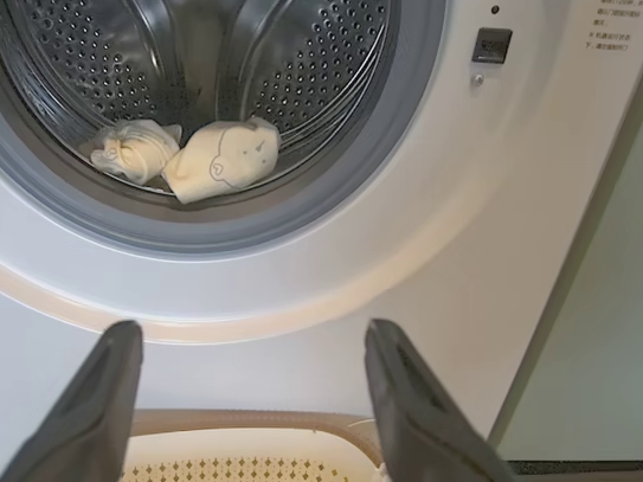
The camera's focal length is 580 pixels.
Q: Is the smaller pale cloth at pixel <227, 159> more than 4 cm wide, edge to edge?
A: yes
